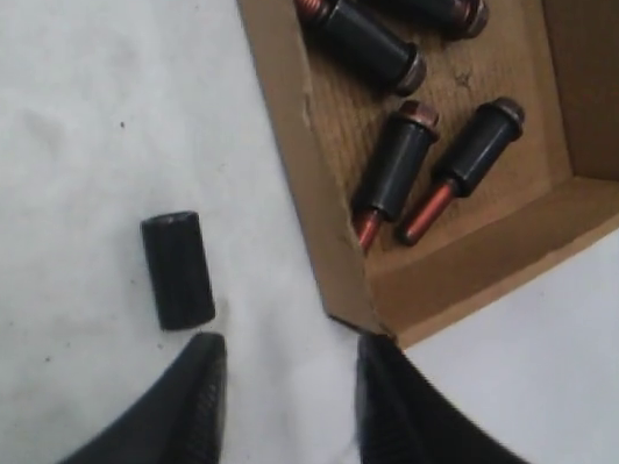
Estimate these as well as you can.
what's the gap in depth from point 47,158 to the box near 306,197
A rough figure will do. 3 cm
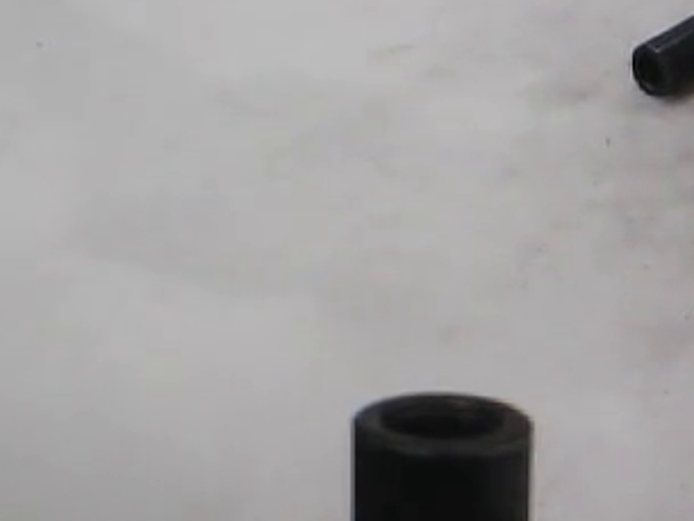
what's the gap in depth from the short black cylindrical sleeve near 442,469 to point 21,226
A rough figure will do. 26 cm
